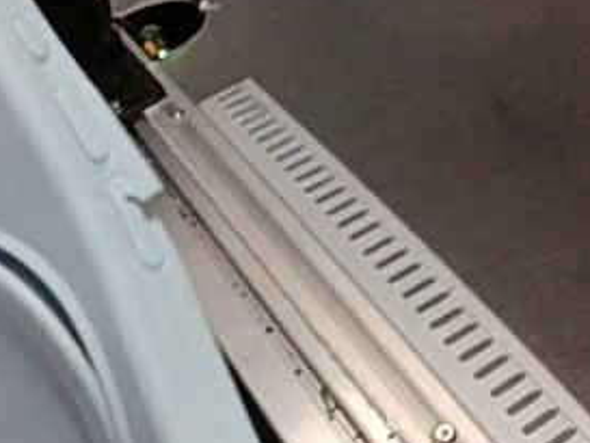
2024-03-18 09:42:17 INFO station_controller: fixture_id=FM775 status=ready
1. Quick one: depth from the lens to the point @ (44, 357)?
3.5 in
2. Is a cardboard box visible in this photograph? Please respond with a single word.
No
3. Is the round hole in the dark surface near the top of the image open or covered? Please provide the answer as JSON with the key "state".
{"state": "open"}
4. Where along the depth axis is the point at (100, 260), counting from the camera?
3.1 in
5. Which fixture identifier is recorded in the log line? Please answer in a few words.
Fixture FM775
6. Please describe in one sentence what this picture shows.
The picture shows a pale blue moulded plastic piece at the left beside a long metal rail and a slotted light grey strip, with a dark surface behind them.
